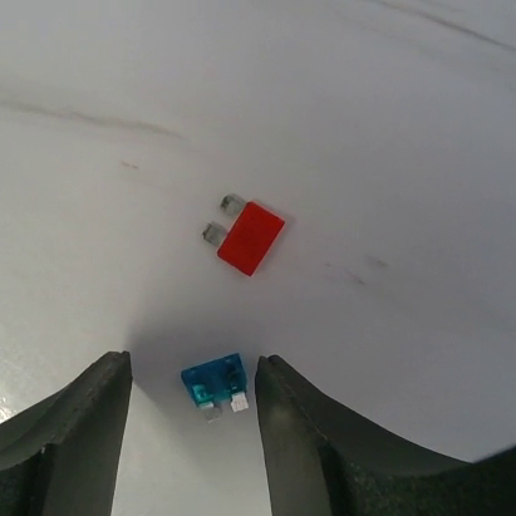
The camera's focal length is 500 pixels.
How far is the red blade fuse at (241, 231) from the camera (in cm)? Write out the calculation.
True size ~ 1.9 cm
Edge pixels: (223, 260), (258, 205)
Apparent size = sqrt((258 - 223)**2 + (260 - 205)**2) = 65 px
Distance = focal length * true size / apparent size = 500 * 1.9 / 65 = 14.6 cm
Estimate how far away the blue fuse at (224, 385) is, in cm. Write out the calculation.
True size ~ 1.8 cm
Edge pixels: (190, 397), (246, 379)
Apparent size = sqrt((246 - 190)**2 + (397 - 379)**2) = 59 px
Distance = focal length * true size / apparent size = 500 * 1.8 / 59 = 15.3 cm
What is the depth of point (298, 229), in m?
0.146
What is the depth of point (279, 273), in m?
0.149
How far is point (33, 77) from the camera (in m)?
0.138
